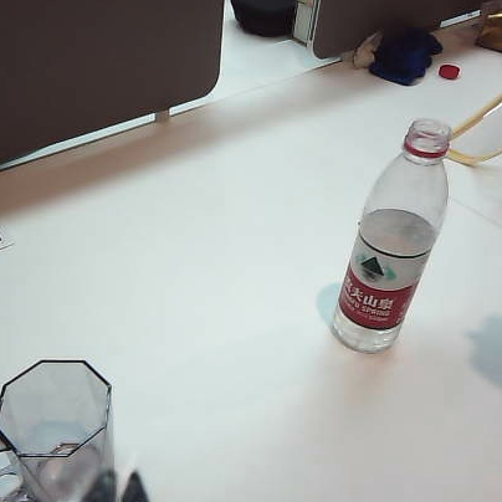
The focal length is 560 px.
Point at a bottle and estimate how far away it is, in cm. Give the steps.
Pixel: (389, 260)
Edge pixels: (360, 221), (431, 249)
Size in the image = √((431 - 360)² + (249 - 221)²) = 76 px
Actual size ≈ 6.0 cm
Depth = focal length · actual size / size in the image = 560 · 6.0 / 76 = 44.2 cm
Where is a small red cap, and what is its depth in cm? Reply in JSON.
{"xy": [447, 71], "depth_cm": 100.2}
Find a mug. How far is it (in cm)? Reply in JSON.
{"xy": [44, 434], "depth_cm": 45.9}
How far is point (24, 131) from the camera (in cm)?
74.6
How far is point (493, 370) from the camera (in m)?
0.537
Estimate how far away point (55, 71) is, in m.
0.715
